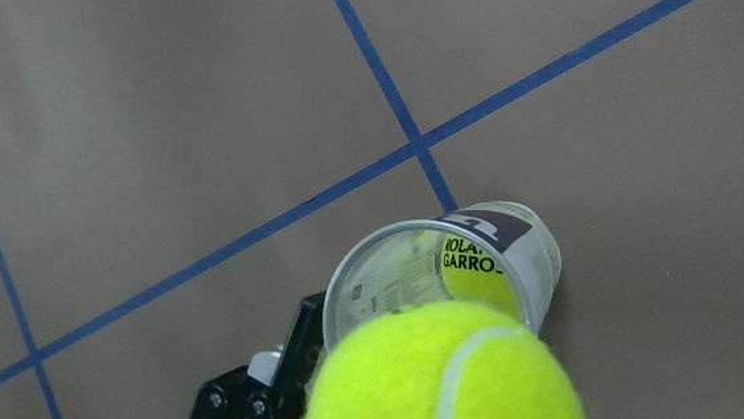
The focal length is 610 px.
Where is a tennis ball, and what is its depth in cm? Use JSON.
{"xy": [443, 385], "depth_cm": 12.9}
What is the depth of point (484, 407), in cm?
12.6
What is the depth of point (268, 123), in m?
0.473
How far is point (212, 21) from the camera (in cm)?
49.3
